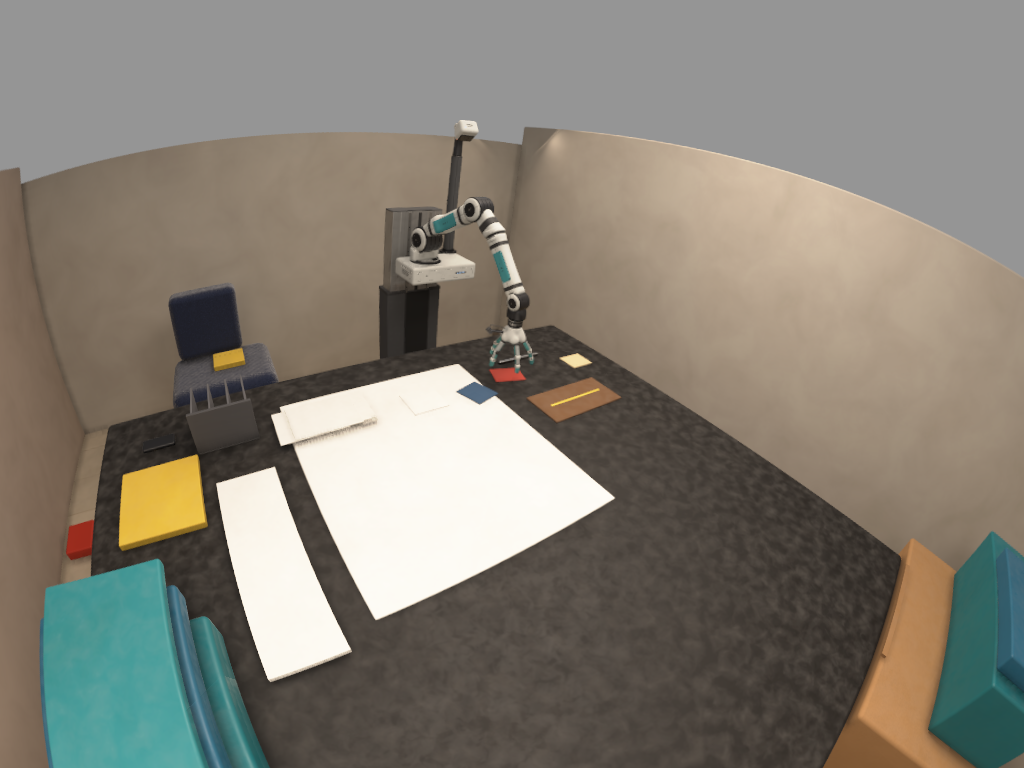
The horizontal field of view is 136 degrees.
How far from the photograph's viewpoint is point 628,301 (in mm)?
2622

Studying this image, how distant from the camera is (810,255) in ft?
5.38

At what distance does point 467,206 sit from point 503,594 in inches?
53.28

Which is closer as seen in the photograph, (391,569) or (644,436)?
(391,569)

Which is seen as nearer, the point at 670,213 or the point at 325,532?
the point at 325,532

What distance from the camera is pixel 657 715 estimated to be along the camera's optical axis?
66.6 centimetres

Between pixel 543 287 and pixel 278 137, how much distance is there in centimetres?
216.2

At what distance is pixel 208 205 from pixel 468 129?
160.0 cm

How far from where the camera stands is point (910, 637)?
0.70 meters

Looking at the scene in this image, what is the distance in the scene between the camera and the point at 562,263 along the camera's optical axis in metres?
3.01

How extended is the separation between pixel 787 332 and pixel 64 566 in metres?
3.82

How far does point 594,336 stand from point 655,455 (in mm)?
1599

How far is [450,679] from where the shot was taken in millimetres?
715

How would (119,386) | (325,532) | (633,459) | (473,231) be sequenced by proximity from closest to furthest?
1. (325,532)
2. (633,459)
3. (119,386)
4. (473,231)

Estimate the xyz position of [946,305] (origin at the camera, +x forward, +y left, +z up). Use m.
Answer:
(1.140, -1.850, 0.334)

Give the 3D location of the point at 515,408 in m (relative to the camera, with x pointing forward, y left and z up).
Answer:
(1.589, -0.013, -0.091)

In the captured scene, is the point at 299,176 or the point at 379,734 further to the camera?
the point at 299,176

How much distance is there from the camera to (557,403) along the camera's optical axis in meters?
1.64

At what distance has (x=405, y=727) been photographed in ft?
2.00

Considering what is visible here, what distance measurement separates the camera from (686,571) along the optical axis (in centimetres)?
101.1

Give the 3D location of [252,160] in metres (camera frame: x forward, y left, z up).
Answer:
(1.968, 1.521, 1.310)

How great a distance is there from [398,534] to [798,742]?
110.7cm

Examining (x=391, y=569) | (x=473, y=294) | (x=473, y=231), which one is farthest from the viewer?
(x=473, y=294)
